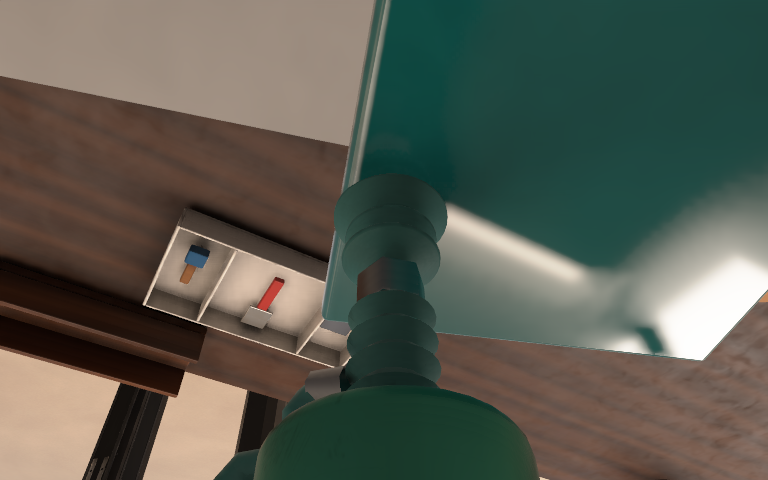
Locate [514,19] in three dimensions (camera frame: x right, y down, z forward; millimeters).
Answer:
(22, -37, 96)

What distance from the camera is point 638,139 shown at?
113 millimetres

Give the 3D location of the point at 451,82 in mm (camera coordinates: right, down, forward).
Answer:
(12, -29, 104)

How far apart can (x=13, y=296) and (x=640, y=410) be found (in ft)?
2.65

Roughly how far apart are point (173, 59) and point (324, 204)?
0.624 ft

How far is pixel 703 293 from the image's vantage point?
0.14m

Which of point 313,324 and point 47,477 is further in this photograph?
point 47,477

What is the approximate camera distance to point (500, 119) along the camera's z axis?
0.11 meters

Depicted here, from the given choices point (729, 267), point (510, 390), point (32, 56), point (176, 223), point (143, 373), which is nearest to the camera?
point (729, 267)

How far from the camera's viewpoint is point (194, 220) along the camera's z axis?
55.7cm

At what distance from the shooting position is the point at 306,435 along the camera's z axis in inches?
2.73

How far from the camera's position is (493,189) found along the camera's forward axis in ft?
0.40

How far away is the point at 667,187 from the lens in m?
0.12

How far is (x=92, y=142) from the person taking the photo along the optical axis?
51.7cm

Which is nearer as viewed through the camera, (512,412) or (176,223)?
(176,223)

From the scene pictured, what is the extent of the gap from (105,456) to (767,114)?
4.627 feet

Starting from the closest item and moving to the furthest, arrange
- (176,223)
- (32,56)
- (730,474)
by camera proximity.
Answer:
1. (32,56)
2. (176,223)
3. (730,474)

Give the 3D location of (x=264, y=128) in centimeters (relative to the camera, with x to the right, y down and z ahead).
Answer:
(-10.3, -9.6, 49.2)

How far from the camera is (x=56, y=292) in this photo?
620 millimetres

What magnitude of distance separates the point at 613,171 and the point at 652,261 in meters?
0.03

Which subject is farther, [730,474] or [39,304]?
[730,474]

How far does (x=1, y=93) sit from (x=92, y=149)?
81mm

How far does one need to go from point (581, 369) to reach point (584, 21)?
0.72m
